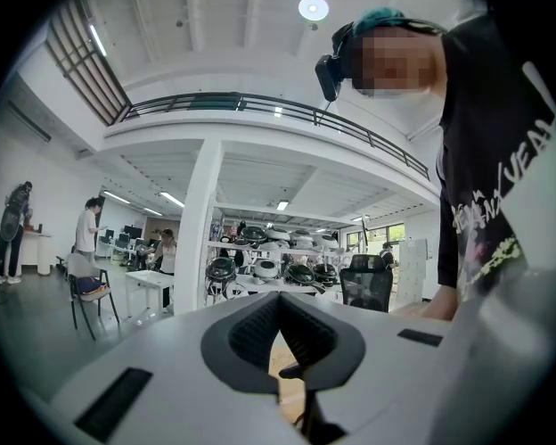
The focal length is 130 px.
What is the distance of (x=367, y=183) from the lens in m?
2.488

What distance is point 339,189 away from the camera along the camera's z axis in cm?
287.9

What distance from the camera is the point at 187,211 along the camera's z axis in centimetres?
121.1

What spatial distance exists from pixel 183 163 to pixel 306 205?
3250mm

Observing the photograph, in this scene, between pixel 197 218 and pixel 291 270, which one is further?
pixel 291 270

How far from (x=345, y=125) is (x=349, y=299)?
2995 millimetres

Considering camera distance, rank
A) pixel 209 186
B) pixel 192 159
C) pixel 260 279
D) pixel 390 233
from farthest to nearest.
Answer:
pixel 390 233, pixel 192 159, pixel 260 279, pixel 209 186

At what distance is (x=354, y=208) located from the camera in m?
3.708

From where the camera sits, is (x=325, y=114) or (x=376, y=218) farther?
(x=376, y=218)

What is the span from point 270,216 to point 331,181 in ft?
5.098

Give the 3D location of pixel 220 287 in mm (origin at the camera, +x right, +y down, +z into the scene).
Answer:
(-579, 655, 1218)

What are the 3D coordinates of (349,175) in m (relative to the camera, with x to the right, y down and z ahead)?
(1.141, -0.757, 1.947)

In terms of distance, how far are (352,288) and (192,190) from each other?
1.874 m

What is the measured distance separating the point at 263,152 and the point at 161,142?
141.3cm

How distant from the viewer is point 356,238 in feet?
21.153

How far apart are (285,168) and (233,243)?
165.8 centimetres

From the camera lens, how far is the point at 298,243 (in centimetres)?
159.6

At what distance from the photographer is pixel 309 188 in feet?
9.705

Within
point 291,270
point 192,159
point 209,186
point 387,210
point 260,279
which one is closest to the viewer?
point 209,186

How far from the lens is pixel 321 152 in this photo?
5.396ft

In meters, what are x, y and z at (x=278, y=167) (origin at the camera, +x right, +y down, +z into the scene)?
(0.009, -0.993, 2.321)

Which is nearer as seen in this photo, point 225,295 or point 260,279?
point 225,295

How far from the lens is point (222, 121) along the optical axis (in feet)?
4.665
